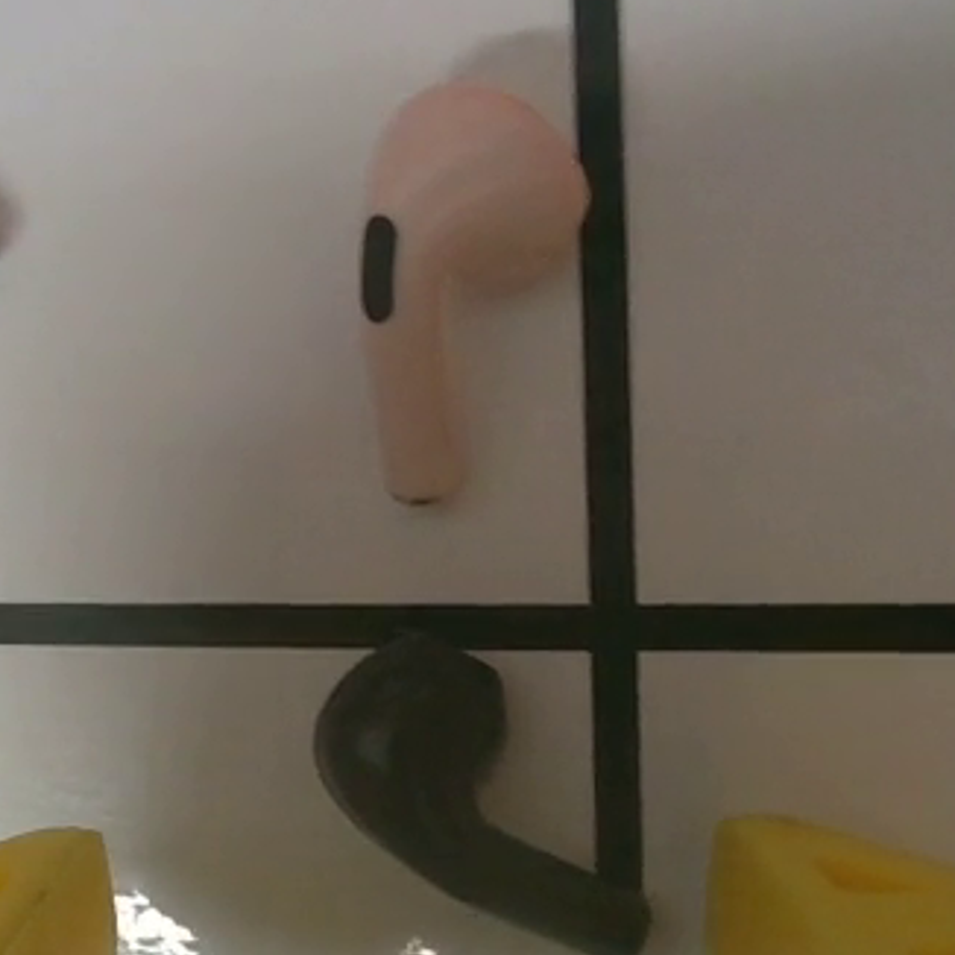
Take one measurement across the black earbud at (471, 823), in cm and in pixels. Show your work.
Physical span ~ 2.7 cm
Edge pixels: (364, 659), (547, 939)
Apparent span = sqrt((547 - 364)**2 + (939 - 659)**2) = 334 px
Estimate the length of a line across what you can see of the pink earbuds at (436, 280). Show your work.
Physical span ~ 2.6 cm
Edge pixels: (375, 403), (526, 102)
Apparent span = sqrt((526 - 375)**2 + (403 - 102)**2) = 337 px
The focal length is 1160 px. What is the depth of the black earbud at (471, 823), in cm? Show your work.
Distance = focal length * physical span / apparent span = 1160 * 2.7 / 334 = 9.4 cm
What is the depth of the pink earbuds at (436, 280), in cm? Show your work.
Distance = focal length * physical span / apparent span = 1160 * 2.6 / 337 = 8.9 cm
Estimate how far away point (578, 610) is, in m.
0.097
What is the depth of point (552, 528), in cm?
9.7
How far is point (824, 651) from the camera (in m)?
0.094
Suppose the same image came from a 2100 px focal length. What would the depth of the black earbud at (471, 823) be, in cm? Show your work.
Distance = focal length * physical span / apparent span = 2100 * 2.7 / 334 = 17.0 cm
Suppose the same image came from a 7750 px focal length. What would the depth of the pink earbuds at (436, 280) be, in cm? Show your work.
Distance = focal length * physical span / apparent span = 7750 * 2.6 / 337 = 59.8 cm
